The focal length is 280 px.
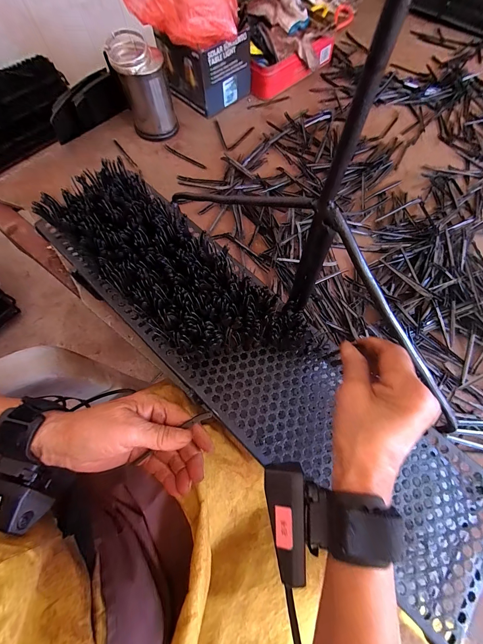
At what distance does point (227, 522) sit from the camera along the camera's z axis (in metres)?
0.369

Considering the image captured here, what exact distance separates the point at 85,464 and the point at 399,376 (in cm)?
26.2

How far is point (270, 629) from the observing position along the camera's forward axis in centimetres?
30.1

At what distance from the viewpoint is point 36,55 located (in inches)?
45.64

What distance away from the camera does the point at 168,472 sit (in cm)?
27.9

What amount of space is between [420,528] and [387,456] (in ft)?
0.469

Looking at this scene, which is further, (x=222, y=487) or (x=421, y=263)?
(x=421, y=263)

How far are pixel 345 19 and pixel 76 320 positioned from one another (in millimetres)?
1161

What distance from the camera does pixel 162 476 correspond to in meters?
0.277

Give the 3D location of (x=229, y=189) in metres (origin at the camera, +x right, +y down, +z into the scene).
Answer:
(-0.016, -0.234, 0.492)

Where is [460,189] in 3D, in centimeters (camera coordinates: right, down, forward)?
(41.0, -24.5, 48.0)

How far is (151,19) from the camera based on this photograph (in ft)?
1.512

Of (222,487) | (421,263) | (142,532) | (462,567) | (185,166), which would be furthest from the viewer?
(185,166)

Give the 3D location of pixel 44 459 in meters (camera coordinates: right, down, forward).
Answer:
(-0.161, 0.114, 0.245)

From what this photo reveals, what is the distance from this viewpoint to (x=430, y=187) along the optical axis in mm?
494

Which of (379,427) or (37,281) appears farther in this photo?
(37,281)

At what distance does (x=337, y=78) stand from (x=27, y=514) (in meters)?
0.877

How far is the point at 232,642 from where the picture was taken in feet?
0.969

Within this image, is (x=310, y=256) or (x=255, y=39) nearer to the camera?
(x=310, y=256)

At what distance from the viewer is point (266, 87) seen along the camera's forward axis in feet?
1.920

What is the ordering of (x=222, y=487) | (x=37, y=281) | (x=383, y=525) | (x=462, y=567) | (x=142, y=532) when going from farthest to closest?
(x=37, y=281) > (x=222, y=487) > (x=142, y=532) > (x=462, y=567) > (x=383, y=525)

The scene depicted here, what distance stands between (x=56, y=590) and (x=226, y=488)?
189 mm

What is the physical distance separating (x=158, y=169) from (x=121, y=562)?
0.571 m
